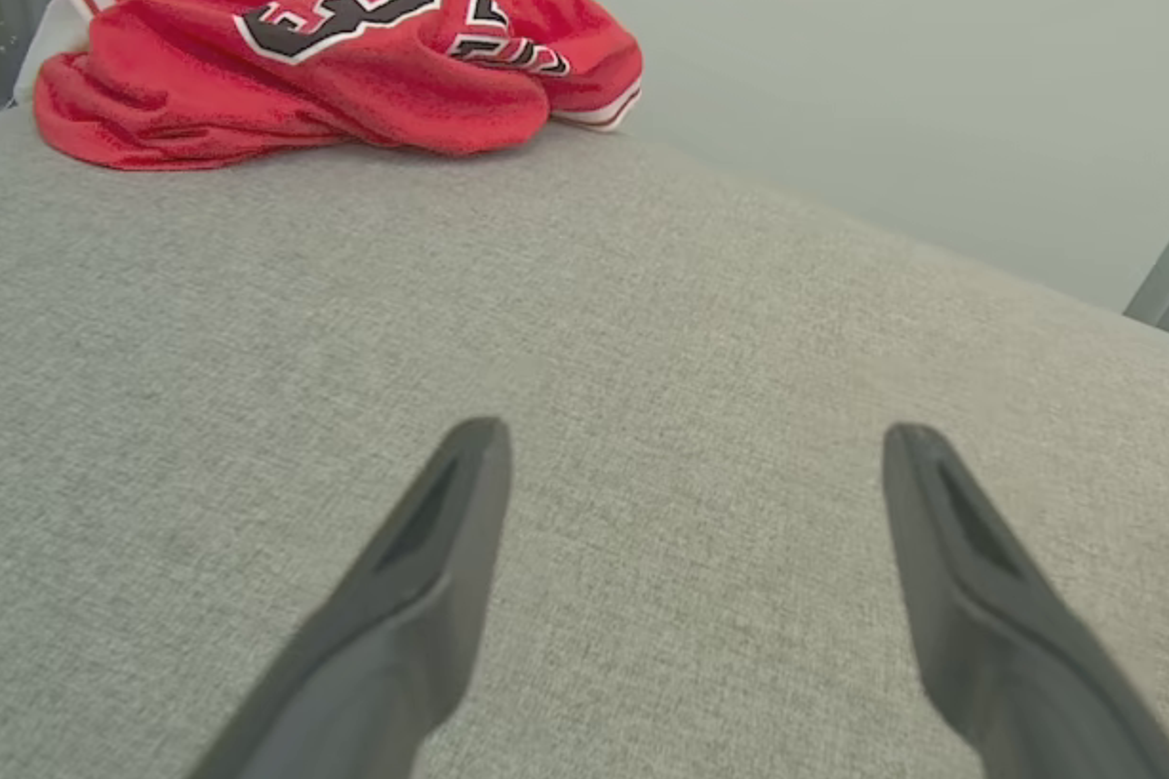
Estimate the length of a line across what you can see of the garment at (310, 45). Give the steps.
Real size ~ 26.5 cm
Opposite edges: (35, 45), (636, 45)
Size in pixels = 636 - 35 = 601 px
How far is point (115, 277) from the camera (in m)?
0.280
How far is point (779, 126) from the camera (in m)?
0.753
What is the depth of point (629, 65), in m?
0.479
